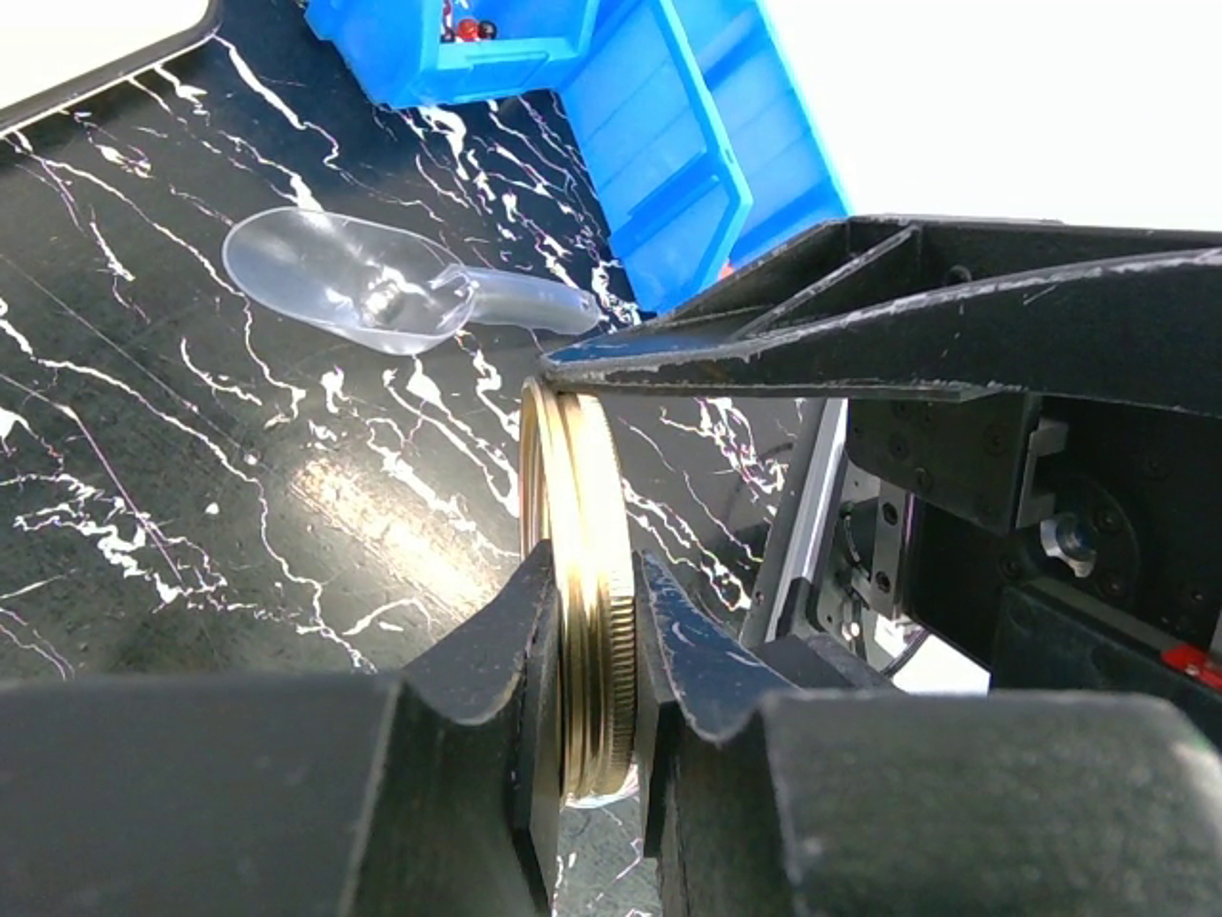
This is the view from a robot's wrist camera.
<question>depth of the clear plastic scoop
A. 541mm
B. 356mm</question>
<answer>B</answer>
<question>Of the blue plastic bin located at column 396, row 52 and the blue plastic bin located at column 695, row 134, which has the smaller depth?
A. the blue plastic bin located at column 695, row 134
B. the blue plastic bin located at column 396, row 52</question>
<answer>B</answer>
